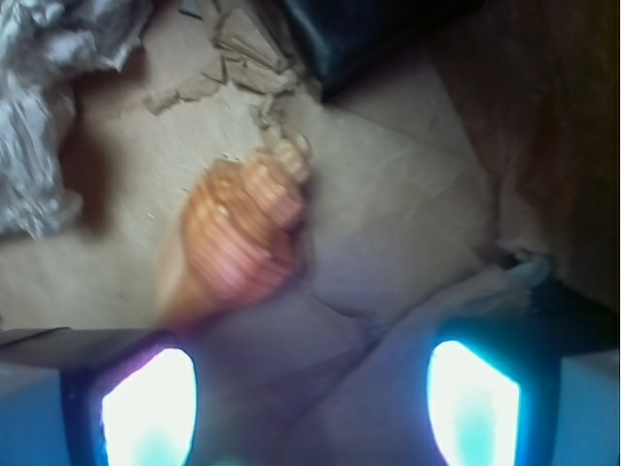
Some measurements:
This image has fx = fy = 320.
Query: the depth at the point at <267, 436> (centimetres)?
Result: 10.4
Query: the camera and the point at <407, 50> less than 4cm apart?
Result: No
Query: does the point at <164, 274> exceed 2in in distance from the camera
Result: Yes
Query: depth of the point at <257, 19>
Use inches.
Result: 3.6
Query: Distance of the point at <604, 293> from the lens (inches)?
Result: 4.1
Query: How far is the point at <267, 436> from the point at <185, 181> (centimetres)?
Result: 8.9
